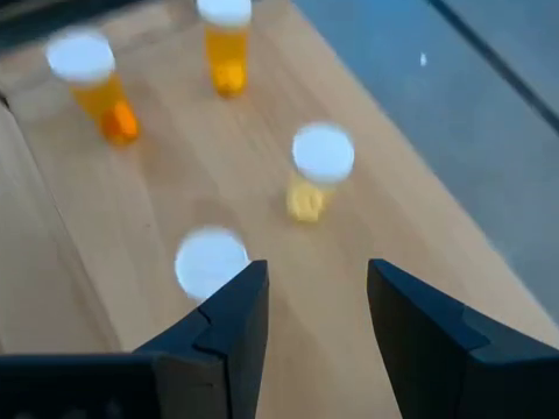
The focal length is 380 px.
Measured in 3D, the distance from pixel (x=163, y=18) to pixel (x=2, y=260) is 25.3 cm.
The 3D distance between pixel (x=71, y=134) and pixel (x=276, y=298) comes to 15.1 cm.
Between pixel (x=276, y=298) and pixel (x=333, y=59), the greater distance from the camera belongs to pixel (x=333, y=59).
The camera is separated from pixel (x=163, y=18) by 25.7 cm.
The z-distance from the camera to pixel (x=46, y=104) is 22.5 cm.
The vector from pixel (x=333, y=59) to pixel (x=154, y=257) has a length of 17.2 cm.
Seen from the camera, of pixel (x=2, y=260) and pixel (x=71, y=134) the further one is pixel (x=2, y=260).
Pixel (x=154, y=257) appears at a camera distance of 19.7 cm.
